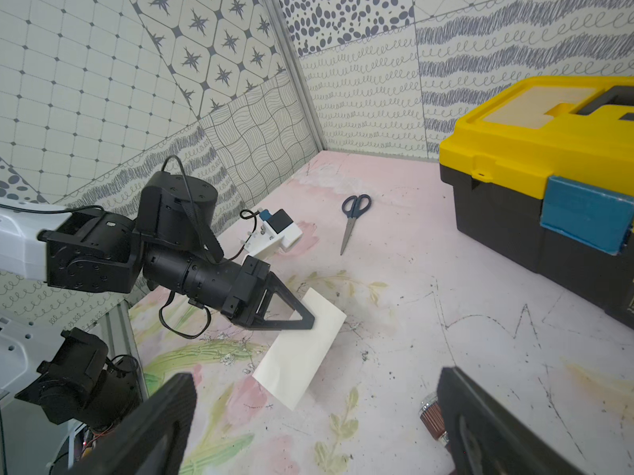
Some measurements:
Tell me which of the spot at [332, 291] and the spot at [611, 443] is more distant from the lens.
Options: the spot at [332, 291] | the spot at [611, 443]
the spot at [332, 291]

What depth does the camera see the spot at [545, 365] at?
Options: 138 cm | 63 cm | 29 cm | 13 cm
29 cm

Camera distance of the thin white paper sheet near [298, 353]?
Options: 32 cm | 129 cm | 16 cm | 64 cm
32 cm

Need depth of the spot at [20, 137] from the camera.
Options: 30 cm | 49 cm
49 cm

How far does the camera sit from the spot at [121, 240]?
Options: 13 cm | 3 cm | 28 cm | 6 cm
28 cm

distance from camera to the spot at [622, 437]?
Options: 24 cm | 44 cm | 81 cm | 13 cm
24 cm

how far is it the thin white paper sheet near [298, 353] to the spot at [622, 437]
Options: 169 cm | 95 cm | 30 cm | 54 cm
30 cm

